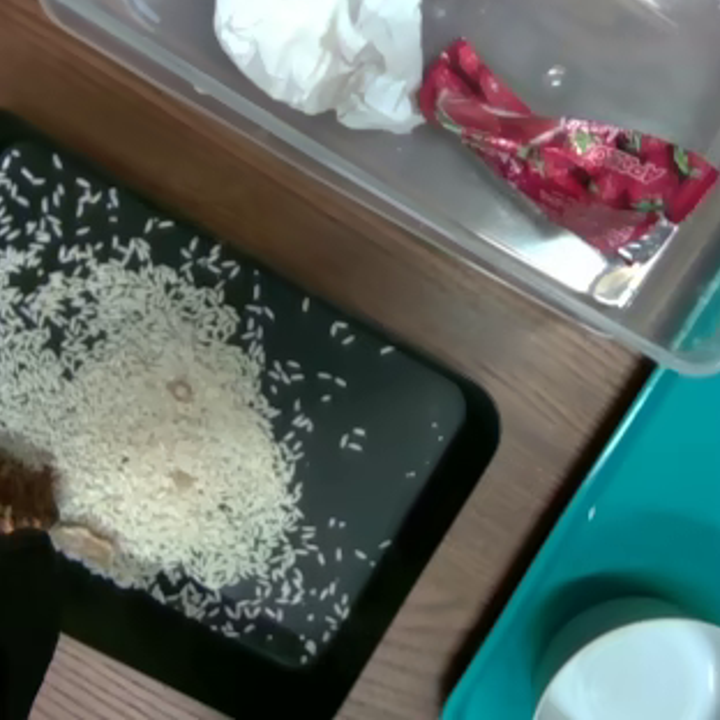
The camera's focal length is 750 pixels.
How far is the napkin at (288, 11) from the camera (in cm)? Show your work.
True size ≈ 8.5 cm
Endpoints: (216, 14), (421, 8)
Apparent size = √((421 - 216)² + (14 - 8)²) = 205 px
Distance = focal length × true size / apparent size = 750 × 8.5 / 205 = 31.1 cm
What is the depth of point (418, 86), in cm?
31.5
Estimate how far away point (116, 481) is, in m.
0.352
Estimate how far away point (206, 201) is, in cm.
34.8
